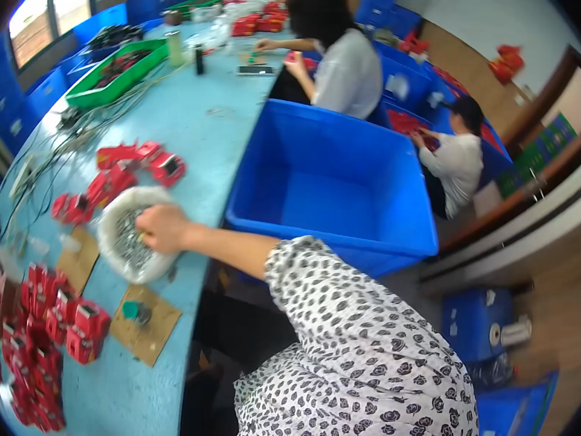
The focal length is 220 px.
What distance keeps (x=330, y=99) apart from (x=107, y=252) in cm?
81.2

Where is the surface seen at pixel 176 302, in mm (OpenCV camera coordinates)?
(-207, 151, 347)

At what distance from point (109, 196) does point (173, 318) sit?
0.316 metres

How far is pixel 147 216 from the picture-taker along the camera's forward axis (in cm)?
35.0

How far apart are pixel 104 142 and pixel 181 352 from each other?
645 millimetres

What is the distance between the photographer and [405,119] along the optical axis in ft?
4.786

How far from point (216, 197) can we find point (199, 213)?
0.167 ft

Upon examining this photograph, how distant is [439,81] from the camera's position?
1517mm

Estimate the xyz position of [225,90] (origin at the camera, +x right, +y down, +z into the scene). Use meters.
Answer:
(-0.219, -0.436, 0.648)

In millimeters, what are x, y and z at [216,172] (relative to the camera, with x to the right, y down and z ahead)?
(-172, -106, 492)

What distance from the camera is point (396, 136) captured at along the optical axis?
29.14 inches

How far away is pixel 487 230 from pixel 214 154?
1177 millimetres

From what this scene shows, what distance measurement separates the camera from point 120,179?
39.6cm

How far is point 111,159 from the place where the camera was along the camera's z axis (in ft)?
1.353

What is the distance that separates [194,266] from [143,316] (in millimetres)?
142

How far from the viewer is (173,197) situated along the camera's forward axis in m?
0.445

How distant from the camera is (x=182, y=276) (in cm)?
37.2

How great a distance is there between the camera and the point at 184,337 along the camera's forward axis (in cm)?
32.5
